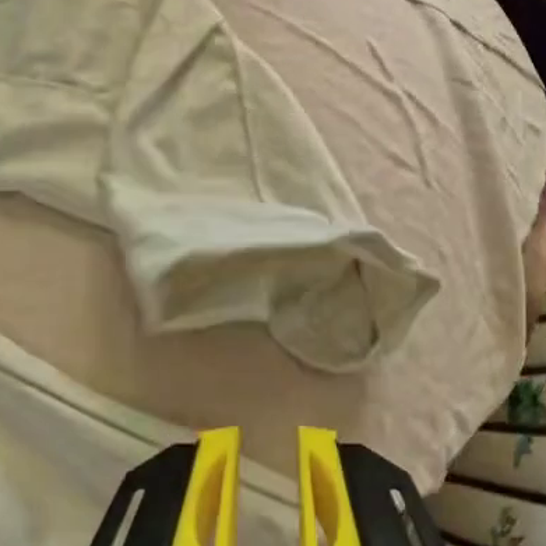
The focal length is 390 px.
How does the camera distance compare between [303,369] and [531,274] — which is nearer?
[303,369]

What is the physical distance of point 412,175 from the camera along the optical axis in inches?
13.16

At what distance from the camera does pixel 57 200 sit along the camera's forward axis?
237mm

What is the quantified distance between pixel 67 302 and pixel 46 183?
0.271 ft

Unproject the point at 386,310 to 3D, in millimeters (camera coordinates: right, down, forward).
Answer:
(77, 23, 265)

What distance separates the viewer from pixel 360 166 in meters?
0.32

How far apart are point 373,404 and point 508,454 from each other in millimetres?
605

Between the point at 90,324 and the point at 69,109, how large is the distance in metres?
0.15

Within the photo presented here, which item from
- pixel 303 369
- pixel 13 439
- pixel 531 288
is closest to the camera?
pixel 13 439

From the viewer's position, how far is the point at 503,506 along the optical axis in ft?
1.89

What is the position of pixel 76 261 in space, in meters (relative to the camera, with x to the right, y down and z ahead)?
(-0.118, -0.014, 0.229)

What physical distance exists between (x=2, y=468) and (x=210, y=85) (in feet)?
0.97

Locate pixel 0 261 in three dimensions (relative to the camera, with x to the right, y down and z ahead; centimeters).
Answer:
(-16.4, -2.0, 21.4)

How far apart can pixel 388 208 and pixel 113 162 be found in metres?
0.20

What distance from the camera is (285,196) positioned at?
0.28 meters

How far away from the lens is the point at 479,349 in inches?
12.36

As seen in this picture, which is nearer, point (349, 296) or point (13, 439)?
point (13, 439)

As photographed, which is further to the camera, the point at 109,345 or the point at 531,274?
the point at 531,274

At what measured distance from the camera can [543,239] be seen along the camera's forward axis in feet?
1.32

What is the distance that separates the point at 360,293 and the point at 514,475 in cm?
62.7

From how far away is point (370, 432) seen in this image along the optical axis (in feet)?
0.84

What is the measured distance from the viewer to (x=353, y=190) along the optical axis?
30.9 cm

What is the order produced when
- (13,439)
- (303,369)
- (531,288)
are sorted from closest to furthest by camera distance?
(13,439)
(303,369)
(531,288)
